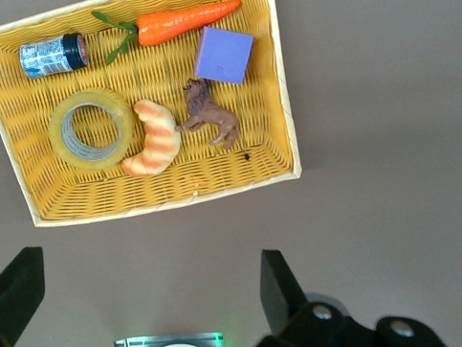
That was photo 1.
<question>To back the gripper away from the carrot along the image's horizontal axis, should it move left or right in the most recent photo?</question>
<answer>right</answer>
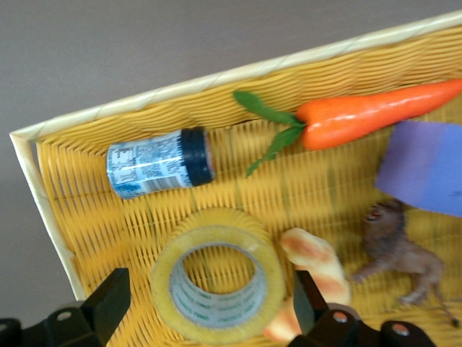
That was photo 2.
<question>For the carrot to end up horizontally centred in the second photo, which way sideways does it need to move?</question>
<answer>left</answer>
